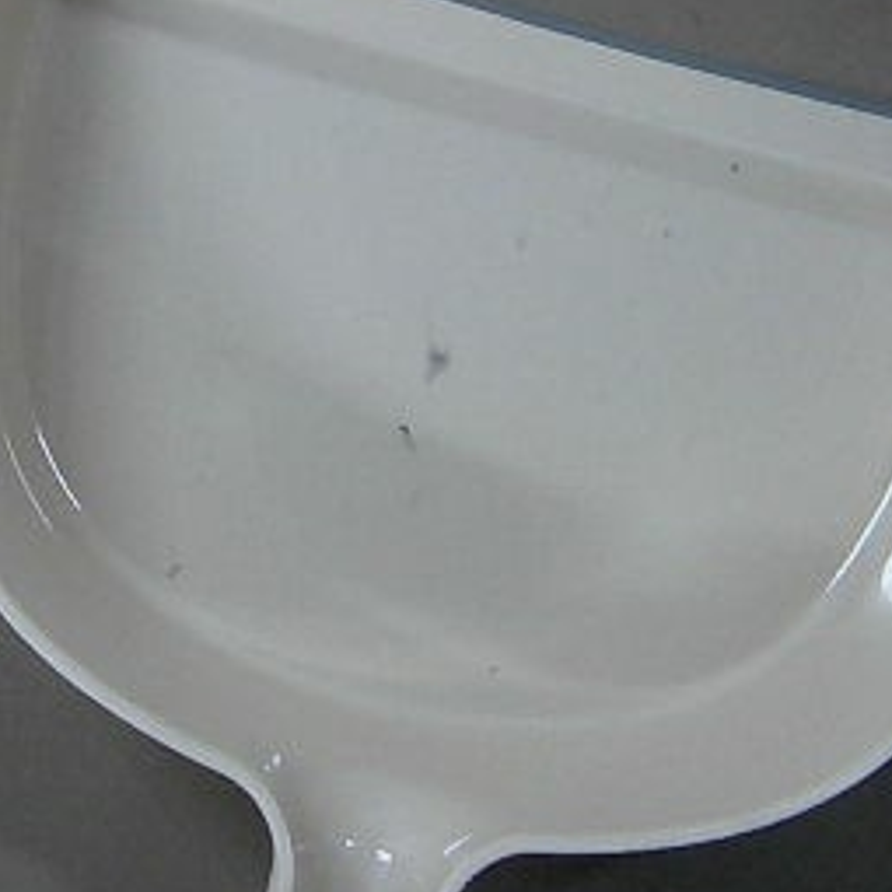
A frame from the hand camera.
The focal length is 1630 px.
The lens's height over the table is 35 centimeters.
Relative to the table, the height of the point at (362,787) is 4 centimeters.
